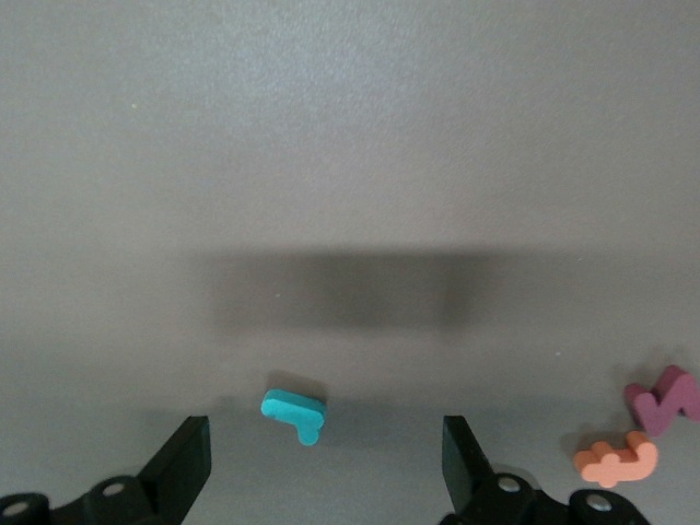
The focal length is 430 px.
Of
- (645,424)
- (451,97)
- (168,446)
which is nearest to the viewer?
(168,446)

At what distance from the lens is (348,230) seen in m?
0.158

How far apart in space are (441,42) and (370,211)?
0.062 m

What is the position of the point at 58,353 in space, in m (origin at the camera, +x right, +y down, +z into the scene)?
(-0.118, 0.035, 0.168)

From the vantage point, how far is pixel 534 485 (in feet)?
0.600

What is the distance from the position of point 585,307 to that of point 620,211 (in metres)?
0.039

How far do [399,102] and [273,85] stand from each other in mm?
44

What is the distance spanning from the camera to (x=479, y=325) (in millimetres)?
166

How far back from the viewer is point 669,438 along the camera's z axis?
178mm

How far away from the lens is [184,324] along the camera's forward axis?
0.165 metres

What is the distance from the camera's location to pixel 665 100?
148 mm

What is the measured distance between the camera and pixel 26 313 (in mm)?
164

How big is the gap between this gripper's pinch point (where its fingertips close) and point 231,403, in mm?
41

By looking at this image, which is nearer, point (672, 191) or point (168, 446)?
point (168, 446)

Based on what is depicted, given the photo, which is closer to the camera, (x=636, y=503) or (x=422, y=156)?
(x=422, y=156)

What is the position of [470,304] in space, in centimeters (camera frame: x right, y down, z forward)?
(4.6, 1.4, 16.4)

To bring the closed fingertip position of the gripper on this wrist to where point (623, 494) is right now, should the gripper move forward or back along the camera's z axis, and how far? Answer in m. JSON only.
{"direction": "forward", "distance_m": 0.020}

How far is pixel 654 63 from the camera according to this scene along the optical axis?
14.5cm

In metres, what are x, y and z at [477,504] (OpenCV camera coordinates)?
(0.029, 0.055, 0.097)

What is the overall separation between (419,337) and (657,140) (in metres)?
0.112

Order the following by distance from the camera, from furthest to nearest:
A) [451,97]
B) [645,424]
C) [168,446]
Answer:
1. [645,424]
2. [451,97]
3. [168,446]

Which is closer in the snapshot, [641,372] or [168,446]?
[168,446]

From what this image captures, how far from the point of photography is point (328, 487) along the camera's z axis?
18.2 centimetres

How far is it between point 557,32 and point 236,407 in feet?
0.601

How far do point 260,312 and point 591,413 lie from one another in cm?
14.2

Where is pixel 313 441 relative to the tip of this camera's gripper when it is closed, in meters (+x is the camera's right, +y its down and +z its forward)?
(-0.006, 0.008, 0.006)

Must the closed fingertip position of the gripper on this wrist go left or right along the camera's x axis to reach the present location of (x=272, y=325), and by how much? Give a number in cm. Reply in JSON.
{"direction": "left", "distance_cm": 2.1}
